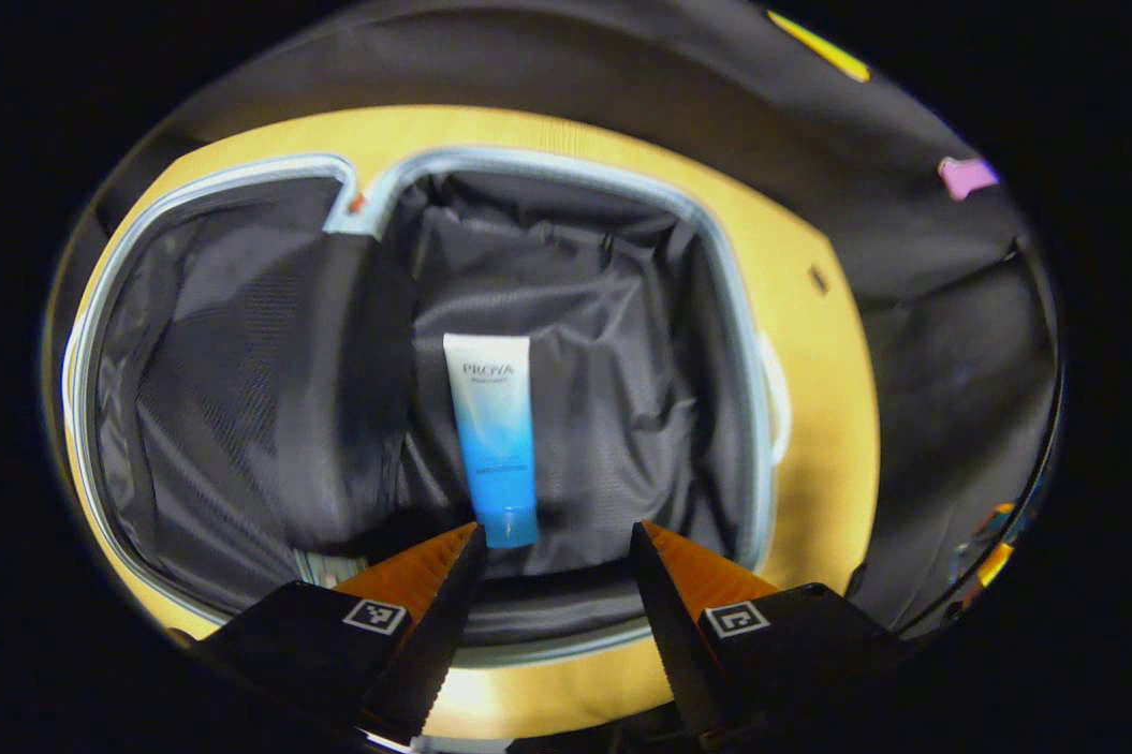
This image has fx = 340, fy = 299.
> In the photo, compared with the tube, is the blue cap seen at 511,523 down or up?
down
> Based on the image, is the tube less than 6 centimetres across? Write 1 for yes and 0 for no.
1
